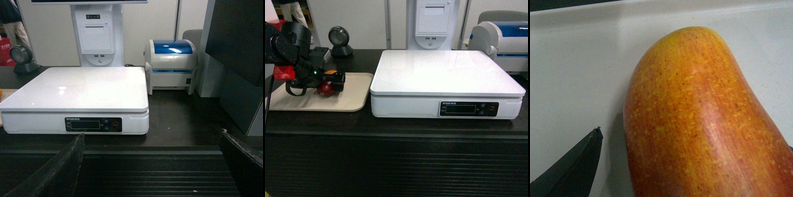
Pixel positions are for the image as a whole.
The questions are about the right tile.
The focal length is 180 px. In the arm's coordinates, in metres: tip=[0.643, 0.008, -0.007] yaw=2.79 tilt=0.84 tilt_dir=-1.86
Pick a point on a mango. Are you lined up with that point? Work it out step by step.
Mango: at (697, 119)
Spot straight below the gripper: (672, 135)
Offset right in the picture: about 0.009 m
Offset up in the picture: about 0.001 m
Picture right, in the arm's axes = (cos(yaw), sin(yaw)) = (cos(2.79), sin(2.79)) = (-0.939, 0.344)
Picture up, in the arm's axes = (-sin(yaw), cos(yaw)) = (-0.344, -0.939)
Move = offset right * picture right + offset up * picture up = 0.009 * (-0.939, 0.344) + 0.001 * (-0.344, -0.939) = (-0.009, 0.002) m
New position = tip + move = (0.643, 0.008) + (-0.009, 0.002) = (0.634, 0.010) m
Length of the move = sqrt((-0.009)^2 + 0.002^2) = 0.009 m
Lined up (within 0.02 m)? 0.009 < 0.02, so yes
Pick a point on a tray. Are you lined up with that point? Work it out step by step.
Tray: at (566, 75)
Spot straight below the gripper: (672, 135)
Offset right in the picture: about -0.071 m
Offset up in the picture: about 0.043 m
Picture right, in the arm's axes = (cos(yaw), sin(yaw)) = (cos(2.79), sin(2.79)) = (-0.939, 0.344)
Picture up, in the arm's axes = (-sin(yaw), cos(yaw)) = (-0.344, -0.939)
Move = offset right * picture right + offset up * picture up = -0.071 * (-0.939, 0.344) + 0.043 * (-0.344, -0.939) = (0.052, -0.065) m
New position = tip + move = (0.643, 0.008) + (0.052, -0.065) = (0.695, -0.057) m
Length of the move = sqrt(0.052^2 + (-0.065)^2) = 0.083 m
Lined up (within 0.02 m)? 0.083 >= 0.02, so no
